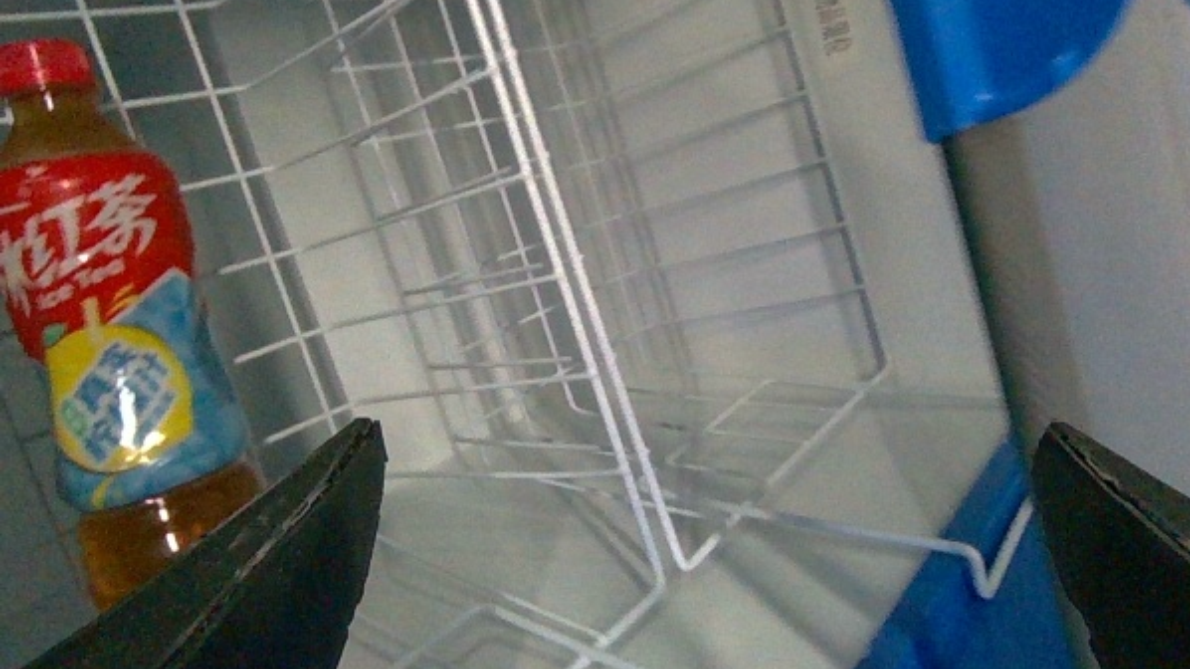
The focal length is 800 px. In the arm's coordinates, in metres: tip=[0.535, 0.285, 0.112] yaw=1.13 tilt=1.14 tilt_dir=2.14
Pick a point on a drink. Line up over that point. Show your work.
Drink: at (110, 323)
Where the gripper would land: (69, 509)
Offset right in the image ≈ -0.005 m (measured in the arm's xy plane; from this camera angle, the point appears right of the landing spot)
Offset up in the image ≈ 0.058 m
Image right, in the arm's axes = (cos(yaw), sin(yaw)) = (cos(1.13), sin(1.13)) = (0.427, 0.904)
Image up, in the arm's axes = (-sin(yaw), cos(yaw)) = (-0.904, 0.427)
Move = offset right × image right + offset up × image up = -0.005 × (0.427, 0.904) + 0.058 × (-0.904, 0.427) = (-0.055, 0.020) m
Target = tip + move = (0.535, 0.285) + (-0.055, 0.020) = (0.480, 0.305) m
Length of the move = √((-0.055)² + 0.020²) = 0.059 m
Lined up before the move (within 0.02 m)? 0.059 ≥ 0.02, so no
